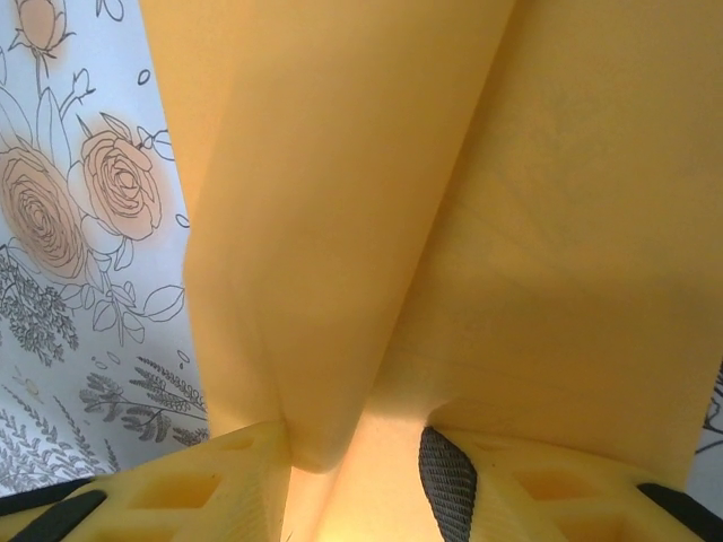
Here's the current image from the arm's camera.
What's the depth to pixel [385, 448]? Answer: approx. 9.6 cm
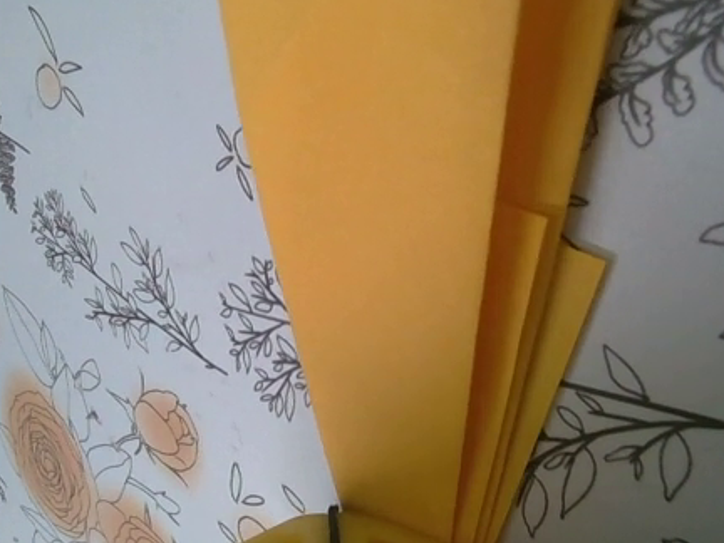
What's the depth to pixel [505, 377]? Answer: approx. 6.7 cm
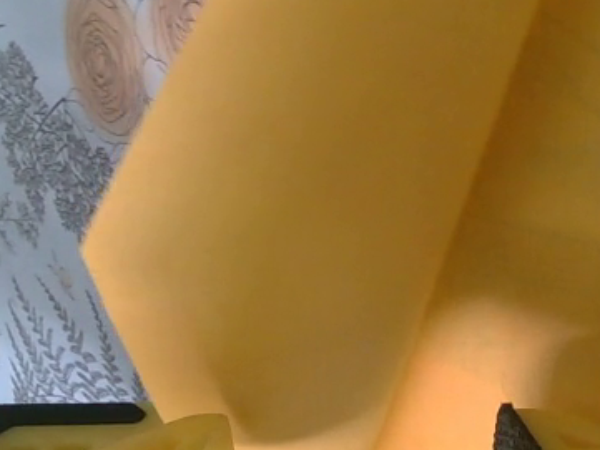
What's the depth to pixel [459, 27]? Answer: approx. 7.6 cm
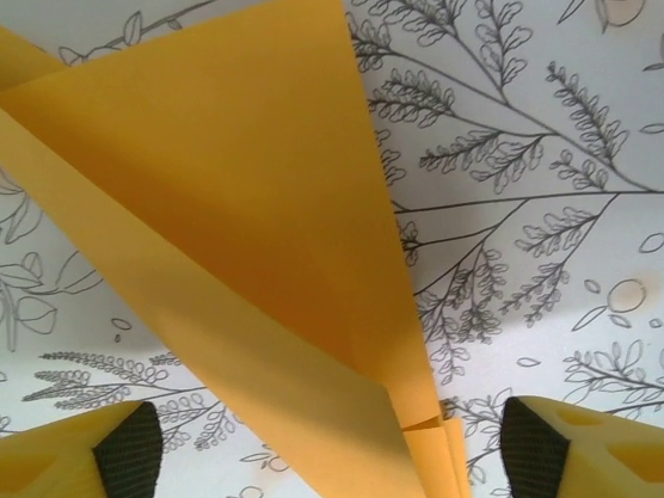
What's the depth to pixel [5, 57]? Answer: approx. 8.7 cm
